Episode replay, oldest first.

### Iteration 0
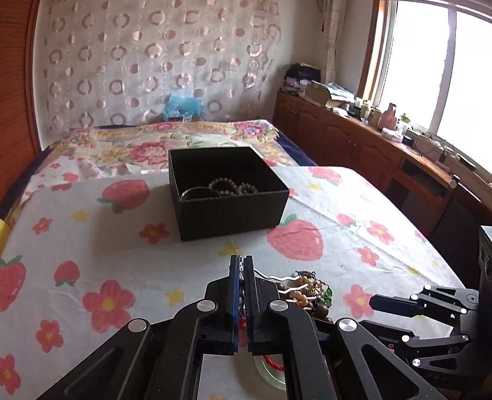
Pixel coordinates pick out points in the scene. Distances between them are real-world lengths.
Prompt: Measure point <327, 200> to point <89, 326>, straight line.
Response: 375 mm


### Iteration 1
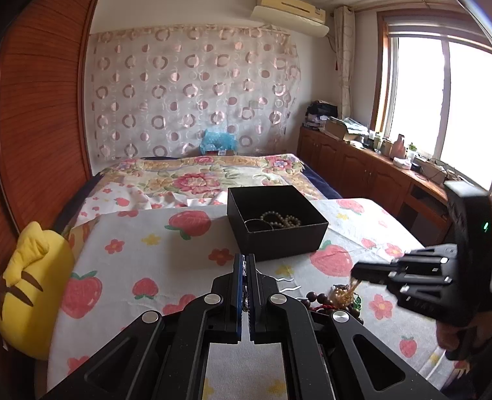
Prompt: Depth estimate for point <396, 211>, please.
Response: 1126 mm

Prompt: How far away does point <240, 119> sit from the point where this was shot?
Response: 2025 mm

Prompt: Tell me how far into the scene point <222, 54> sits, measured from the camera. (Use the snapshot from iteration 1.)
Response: 1612 mm


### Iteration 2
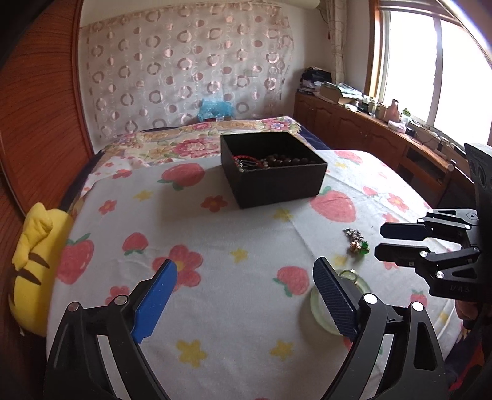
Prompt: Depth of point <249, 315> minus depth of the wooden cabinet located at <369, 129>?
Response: -1016 mm


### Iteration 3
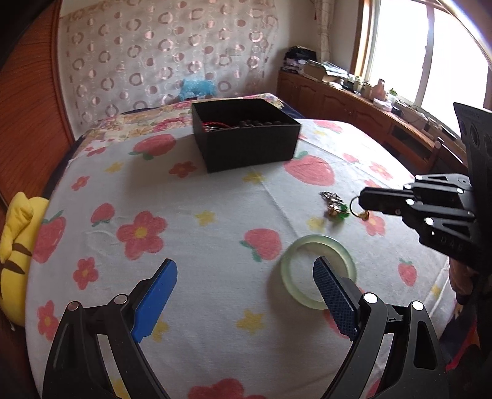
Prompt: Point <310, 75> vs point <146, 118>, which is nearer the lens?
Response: Point <146, 118>

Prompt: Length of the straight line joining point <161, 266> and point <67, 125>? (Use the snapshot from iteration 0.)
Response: 2149 mm

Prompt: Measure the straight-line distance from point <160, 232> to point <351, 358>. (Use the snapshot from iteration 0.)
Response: 236 mm


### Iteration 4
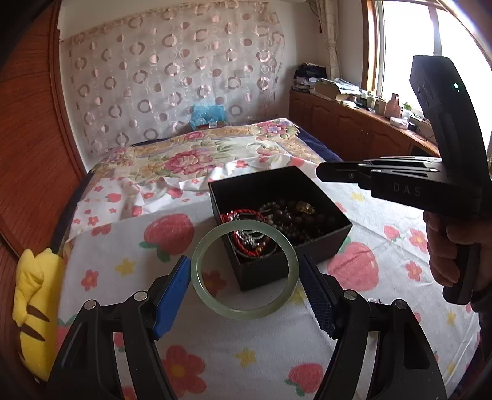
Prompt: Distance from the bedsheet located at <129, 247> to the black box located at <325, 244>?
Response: 250 mm

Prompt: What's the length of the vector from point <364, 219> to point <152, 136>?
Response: 2010 mm


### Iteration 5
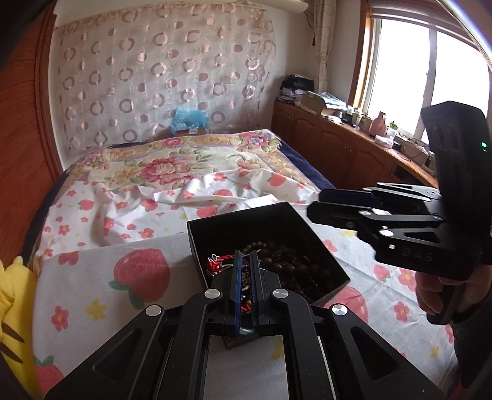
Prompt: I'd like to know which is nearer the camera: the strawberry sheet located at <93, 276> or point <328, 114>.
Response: The strawberry sheet located at <93, 276>

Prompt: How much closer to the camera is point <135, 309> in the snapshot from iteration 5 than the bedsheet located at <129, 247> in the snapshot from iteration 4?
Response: 68 mm

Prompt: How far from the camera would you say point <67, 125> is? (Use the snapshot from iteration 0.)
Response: 1459 mm

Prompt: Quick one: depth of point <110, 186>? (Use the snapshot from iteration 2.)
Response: 280 mm

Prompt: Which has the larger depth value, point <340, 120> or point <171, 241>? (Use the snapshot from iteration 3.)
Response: Point <340, 120>

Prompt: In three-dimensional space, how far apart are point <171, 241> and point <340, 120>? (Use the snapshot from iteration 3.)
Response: 1640 mm

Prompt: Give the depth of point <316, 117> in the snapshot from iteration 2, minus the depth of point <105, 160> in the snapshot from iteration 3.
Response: 1493 mm

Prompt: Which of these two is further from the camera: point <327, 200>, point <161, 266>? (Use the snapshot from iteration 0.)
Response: Point <327, 200>

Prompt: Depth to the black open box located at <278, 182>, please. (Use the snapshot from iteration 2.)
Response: 234 mm

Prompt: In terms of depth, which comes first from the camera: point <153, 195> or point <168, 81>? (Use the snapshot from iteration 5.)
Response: Point <153, 195>

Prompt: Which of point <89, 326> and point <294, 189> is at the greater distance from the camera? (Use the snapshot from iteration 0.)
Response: Point <294, 189>

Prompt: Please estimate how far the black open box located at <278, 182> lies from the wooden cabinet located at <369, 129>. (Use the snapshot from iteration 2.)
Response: 1447 mm

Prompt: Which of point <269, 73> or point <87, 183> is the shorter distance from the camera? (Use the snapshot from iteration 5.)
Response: Point <87, 183>

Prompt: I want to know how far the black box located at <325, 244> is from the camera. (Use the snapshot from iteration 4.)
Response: 178 mm

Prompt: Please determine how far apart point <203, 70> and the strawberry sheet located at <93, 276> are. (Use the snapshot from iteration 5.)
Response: 1919 mm

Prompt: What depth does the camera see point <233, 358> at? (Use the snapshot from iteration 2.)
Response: 117 mm

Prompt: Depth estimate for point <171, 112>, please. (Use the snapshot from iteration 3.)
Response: 1079 mm

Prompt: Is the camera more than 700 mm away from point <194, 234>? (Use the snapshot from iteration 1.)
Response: No

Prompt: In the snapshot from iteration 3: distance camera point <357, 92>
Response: 1300 mm

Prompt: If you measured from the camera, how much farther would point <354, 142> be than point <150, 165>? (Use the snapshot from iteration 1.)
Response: 346 mm

